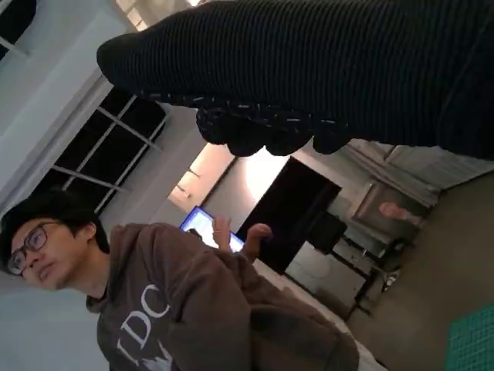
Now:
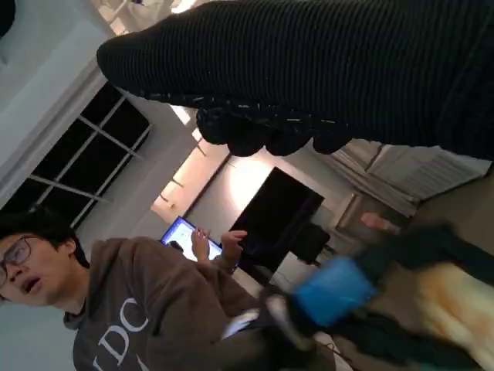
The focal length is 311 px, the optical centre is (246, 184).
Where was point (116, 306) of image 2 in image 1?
[138, 292]
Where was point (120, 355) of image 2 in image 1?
[142, 339]
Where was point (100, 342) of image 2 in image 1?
[122, 327]
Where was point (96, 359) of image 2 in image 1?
[119, 341]
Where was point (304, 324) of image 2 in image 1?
moved
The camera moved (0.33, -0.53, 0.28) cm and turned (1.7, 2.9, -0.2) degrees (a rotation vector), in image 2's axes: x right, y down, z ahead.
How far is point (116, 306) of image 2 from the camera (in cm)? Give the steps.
Match in image 1: (138, 292)
Lens distortion: small
With the camera's turn undone = (138, 292) rotated by (-1.7, -2.9, 0.2) degrees = (118, 304)
Shift in x = 118 - 116 = 2 px, too small to triangulate
Depth: about 61.5 cm
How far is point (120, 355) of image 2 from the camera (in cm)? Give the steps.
Match in image 1: (142, 339)
Lens distortion: small
With the camera's turn undone = (142, 339) rotated by (-1.7, -2.9, 0.2) degrees = (122, 353)
Shift in x = 122 - 120 = 2 px, too small to triangulate
Depth: about 59.2 cm
